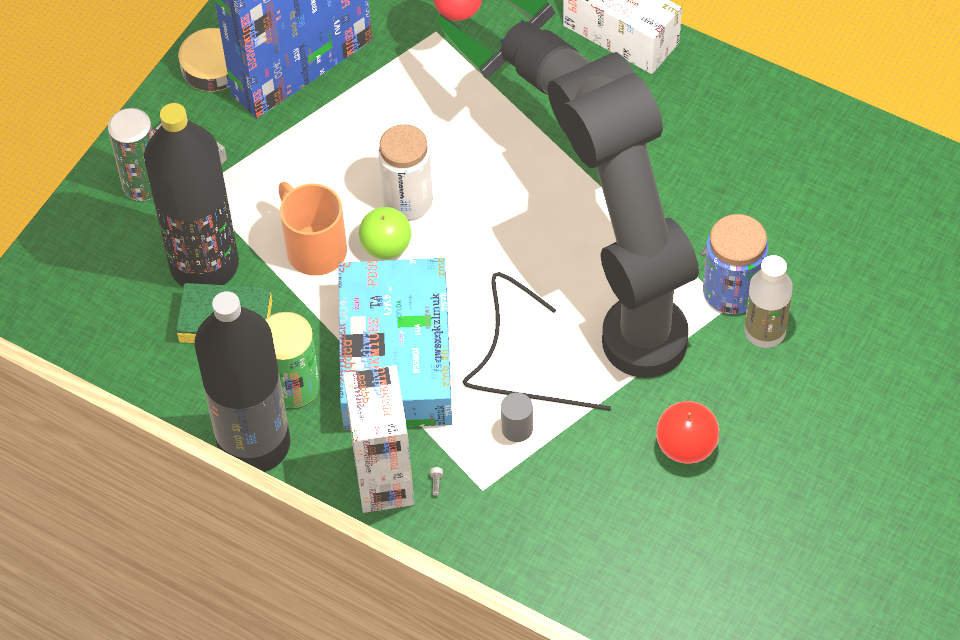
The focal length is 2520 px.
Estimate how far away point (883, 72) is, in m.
4.19
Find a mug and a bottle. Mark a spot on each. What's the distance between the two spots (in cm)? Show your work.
Mug: pixel (312, 228), depth ≈ 319.3 cm
Bottle: pixel (191, 200), depth ≈ 298.5 cm
Difference across the image ≈ 13.2 cm
Depth difference = 319.3 − 298.5 = 20.8 cm
Straight-line distance = √(difference across the image² + depth difference²) = √(13.2² + 20.8²) = 24.6 cm
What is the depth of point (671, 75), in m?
3.31
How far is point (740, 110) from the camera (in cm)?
328.2
